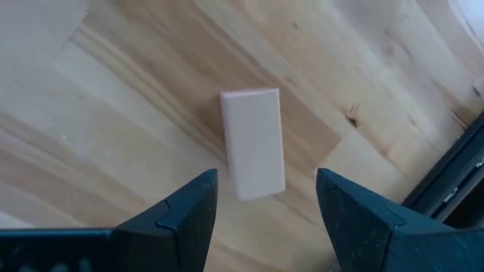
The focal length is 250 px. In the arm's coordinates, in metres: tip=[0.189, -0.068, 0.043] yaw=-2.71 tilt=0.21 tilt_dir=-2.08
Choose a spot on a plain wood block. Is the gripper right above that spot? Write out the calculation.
Plain wood block: at (251, 135)
Going straight down, the gripper lands at: (254, 154)
Error right in the image ≈ -0.003 m
Error up in the image ≈ 0.011 m
Image right, in the arm's axes = (cos(yaw), sin(yaw)) = (cos(-2.71), sin(-2.71)) = (-0.908, -0.418)
Image up, in the arm's axes = (-sin(yaw), cos(yaw)) = (0.418, -0.908)
Move = error right · image right + error up · image up = -0.003 · (-0.908, -0.418) + 0.011 · (0.418, -0.908) = (0.007, -0.009) m
Target = tip + move = (0.189, -0.068) + (0.007, -0.009) = (0.196, -0.077) m
Distance to move = √(0.007² + (-0.009)²) = 0.011 m
Lined up (within 0.02 m)? 0.011 < 0.02, so yes
